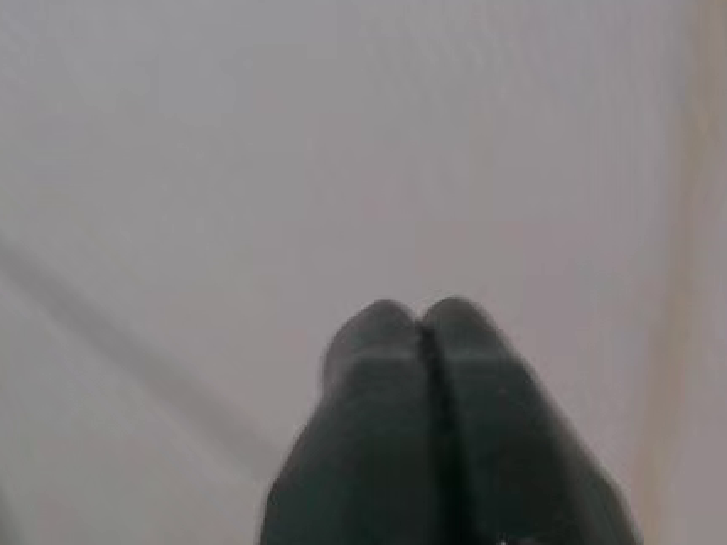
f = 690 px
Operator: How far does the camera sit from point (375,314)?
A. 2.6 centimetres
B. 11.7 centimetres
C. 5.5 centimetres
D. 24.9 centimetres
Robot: B
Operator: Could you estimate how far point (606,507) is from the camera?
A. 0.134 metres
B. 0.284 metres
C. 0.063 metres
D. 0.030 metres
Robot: C
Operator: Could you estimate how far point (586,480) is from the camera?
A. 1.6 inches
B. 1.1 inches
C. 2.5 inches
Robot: C
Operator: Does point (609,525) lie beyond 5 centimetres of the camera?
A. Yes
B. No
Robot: A
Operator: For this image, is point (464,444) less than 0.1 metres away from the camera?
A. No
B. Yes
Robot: B
